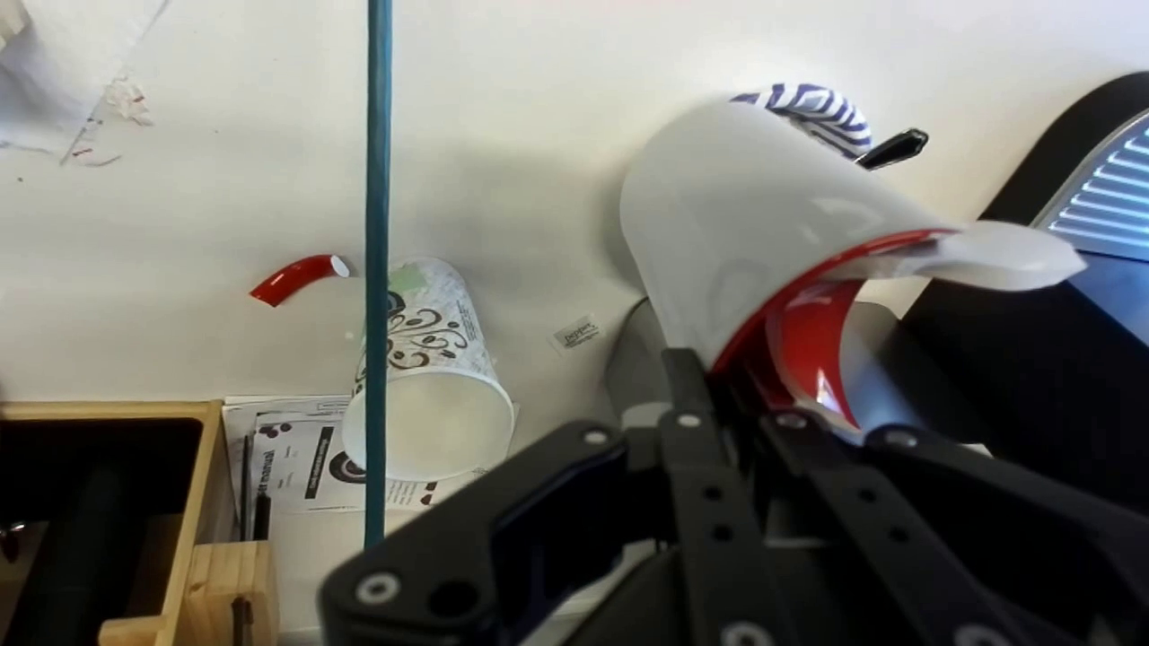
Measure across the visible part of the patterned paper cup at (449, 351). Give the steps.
Real size ~ 12.7 cm
Edge pixels: (449, 265), (449, 476)
Size in the image = 476 - 265 = 211 px
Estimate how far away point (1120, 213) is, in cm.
46.9
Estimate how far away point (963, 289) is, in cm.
50.2
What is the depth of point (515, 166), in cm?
37.7
